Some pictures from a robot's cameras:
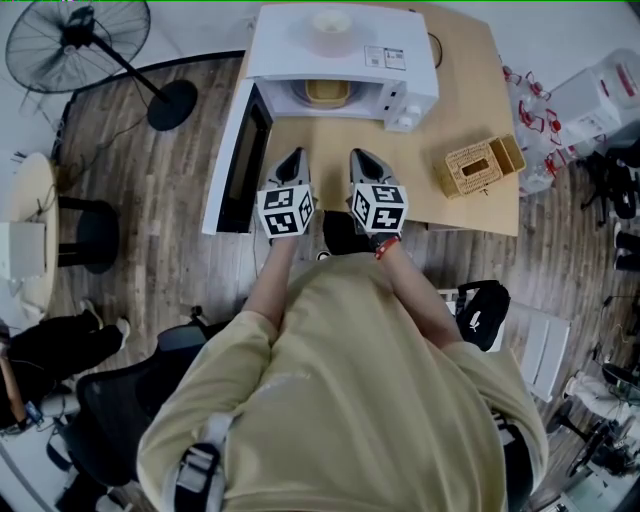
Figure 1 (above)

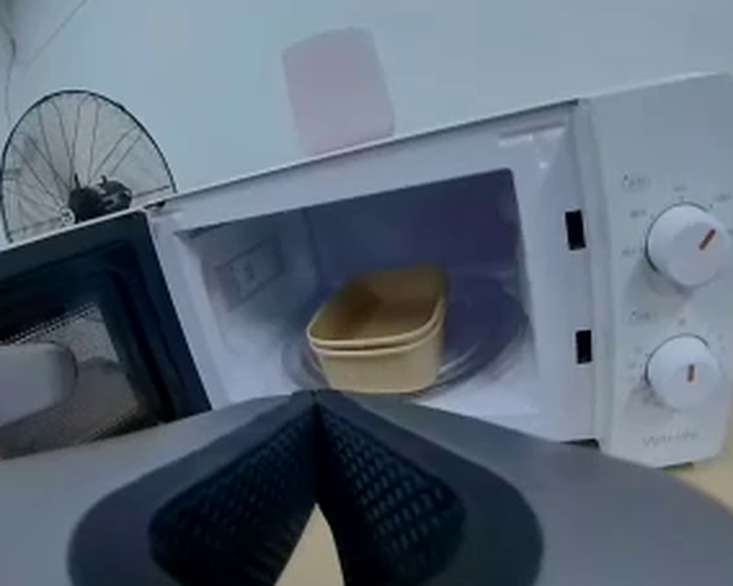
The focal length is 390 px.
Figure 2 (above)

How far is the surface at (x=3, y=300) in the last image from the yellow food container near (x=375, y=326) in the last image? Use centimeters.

I get 34 cm.

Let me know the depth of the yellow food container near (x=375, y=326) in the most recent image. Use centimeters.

42 cm, roughly.

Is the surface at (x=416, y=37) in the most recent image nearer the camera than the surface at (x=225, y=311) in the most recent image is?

nope

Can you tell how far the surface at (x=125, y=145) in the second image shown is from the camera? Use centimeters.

It's 98 cm away.

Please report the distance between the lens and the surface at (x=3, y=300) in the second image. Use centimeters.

Approximately 21 cm.

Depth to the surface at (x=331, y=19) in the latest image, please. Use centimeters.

I'd say 100 cm.

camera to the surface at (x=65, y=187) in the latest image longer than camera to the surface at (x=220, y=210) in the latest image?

yep

